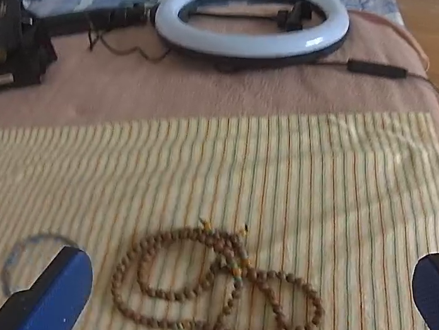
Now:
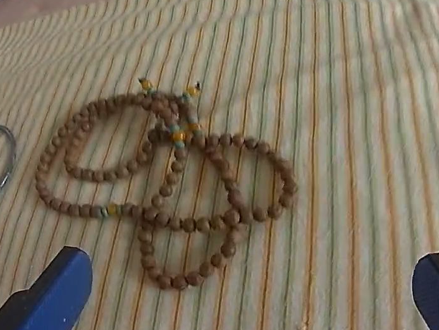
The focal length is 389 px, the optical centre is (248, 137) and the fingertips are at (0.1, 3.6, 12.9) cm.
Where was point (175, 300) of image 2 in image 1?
out of view
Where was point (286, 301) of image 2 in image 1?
out of view
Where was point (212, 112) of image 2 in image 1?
[258, 249]
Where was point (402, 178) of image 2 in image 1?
[395, 303]
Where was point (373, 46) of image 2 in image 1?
[377, 194]
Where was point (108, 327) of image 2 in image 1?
out of view
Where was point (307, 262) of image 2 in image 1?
out of view
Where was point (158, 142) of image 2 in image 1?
[217, 272]
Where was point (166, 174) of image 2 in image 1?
[227, 299]
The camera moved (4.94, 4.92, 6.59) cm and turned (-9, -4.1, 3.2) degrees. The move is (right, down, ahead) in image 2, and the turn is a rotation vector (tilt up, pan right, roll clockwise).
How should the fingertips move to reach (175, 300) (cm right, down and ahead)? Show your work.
Same point in image 1: out of view, so can't triangulate
Estimated depth ≈ 15.5 cm
Right of the camera ≈ -3.2 cm
Down from the camera ≈ 7.0 cm
From the fingertips = (right, down, depth) - fingertips = (-3.2, 7.0, 15.5) - (0.1, 3.6, 12.9) = (-3.3, 3.4, 2.6) cm
Between the fingers? no
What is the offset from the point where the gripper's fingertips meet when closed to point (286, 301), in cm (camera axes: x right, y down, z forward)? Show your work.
Same point in image 1: out of view, so can't triangulate
Estimated depth ≈ 15.0 cm
Right of the camera ≈ 1.5 cm
Down from the camera ≈ 6.8 cm
From the fingertips = (right, down, depth) - fingertips = (1.5, 6.8, 15.0) - (0.1, 3.6, 12.9) = (1.4, 3.2, 2.1) cm
Between the fingers? no
